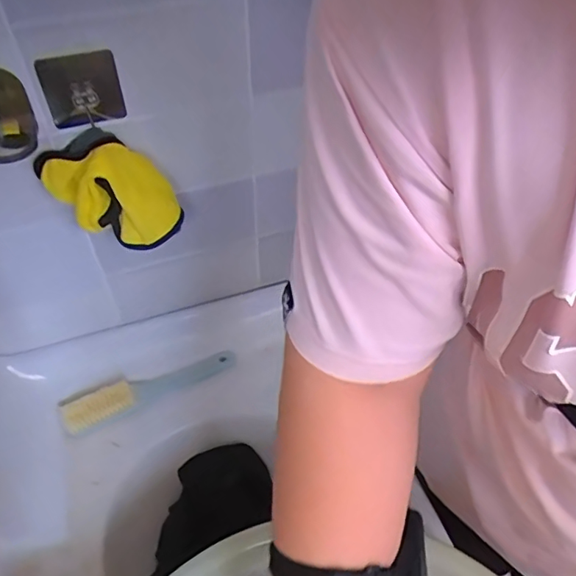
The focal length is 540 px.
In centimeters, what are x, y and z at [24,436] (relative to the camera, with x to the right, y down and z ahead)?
(-35.8, 20.2, 72.6)

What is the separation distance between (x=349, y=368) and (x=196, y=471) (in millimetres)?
461

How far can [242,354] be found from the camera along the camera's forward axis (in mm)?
806

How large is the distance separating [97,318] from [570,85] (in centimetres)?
70.6

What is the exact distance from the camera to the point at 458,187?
0.241m

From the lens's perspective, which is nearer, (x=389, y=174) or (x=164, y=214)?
(x=389, y=174)

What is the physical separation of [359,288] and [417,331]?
0.042 m

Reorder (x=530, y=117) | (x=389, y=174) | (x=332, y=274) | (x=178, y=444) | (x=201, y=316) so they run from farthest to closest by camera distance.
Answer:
(x=201, y=316)
(x=178, y=444)
(x=332, y=274)
(x=389, y=174)
(x=530, y=117)

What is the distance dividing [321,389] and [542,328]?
0.508ft

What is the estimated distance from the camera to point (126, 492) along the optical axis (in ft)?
2.250

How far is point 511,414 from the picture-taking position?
0.379 m

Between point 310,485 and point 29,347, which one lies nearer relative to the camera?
point 310,485

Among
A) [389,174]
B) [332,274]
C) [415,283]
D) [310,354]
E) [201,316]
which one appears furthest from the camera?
[201,316]

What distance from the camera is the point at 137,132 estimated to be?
56.3 cm

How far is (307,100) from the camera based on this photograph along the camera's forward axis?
0.276 metres

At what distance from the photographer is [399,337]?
31.3cm

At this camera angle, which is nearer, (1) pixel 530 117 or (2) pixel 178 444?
(1) pixel 530 117

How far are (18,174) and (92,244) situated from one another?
0.560 ft

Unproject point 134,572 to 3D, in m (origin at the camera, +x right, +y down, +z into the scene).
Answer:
(-0.193, 0.357, 0.670)

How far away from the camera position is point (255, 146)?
2.130ft

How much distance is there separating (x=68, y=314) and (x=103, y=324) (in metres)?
0.052

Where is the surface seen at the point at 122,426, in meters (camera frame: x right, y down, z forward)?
(-0.221, 0.185, 0.715)

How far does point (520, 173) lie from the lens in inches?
8.82
